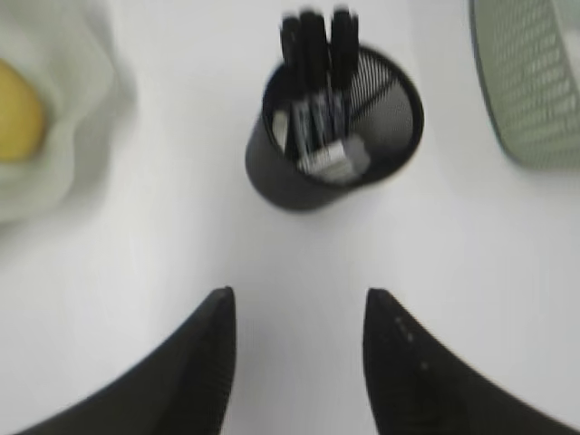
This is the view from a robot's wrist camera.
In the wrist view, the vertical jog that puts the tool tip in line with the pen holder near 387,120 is 3.0 cm up.
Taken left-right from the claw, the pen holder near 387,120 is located 4.9 cm right.
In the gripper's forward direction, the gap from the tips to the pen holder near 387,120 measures 14.4 cm.
